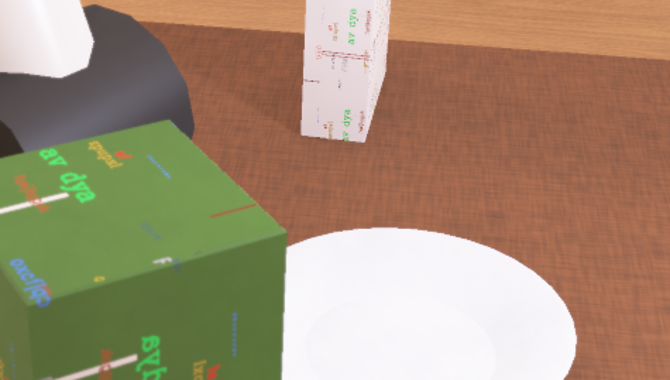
Prompt: How far does the camera sit from the plate @ (418, 331)? Measure in centimetres.
Response: Seen from the camera, the plate @ (418, 331) lies at a depth of 67.3 cm.

Prompt: Along the viewing direction, how far away is point (543, 174)? Measure in centimetres.
Response: Point (543, 174) appears at a camera distance of 82.0 cm.

Prompt: Distance from the plate @ (418, 331) to point (356, 85)? Measure in centimetres.
Response: Between point (356, 85) and the plate @ (418, 331), the distance is 20.0 cm.

Prompt: I want to know how far point (378, 27) is from the camera. Measure in centimetres.
Response: Seen from the camera, point (378, 27) lies at a depth of 84.2 cm.

Prompt: Please report the distance between the lens and point (626, 13). Measure in centimetres.
Response: The depth at point (626, 13) is 273.6 cm.

Prompt: How far away from the viewer does point (449, 260) sit? Measure in centimetres.
Response: From where the picture was taken, point (449, 260) is about 70.7 cm away.

Prompt: distance between point (543, 174) and point (449, 260)? Measure in centimetres.
Response: The vector from point (543, 174) to point (449, 260) has a length of 13.7 cm.

Prompt: How do point (299, 321) and point (356, 85) compare, which is closer to the camera?
Response: Of point (299, 321) and point (356, 85), the lower depth value goes to point (299, 321).

